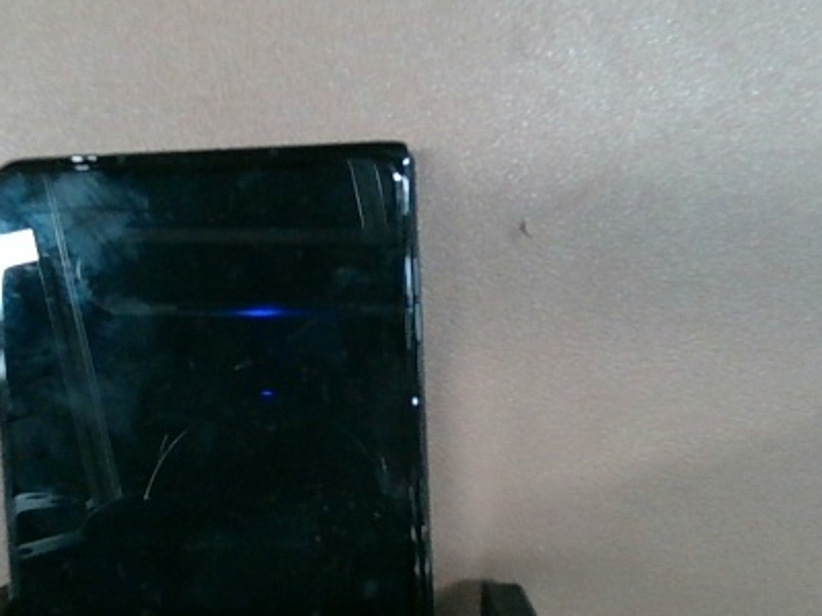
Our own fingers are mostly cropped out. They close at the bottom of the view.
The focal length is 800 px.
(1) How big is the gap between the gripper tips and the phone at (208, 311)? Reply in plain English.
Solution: Straight-line range from the fingertips to the phone: 7 cm.
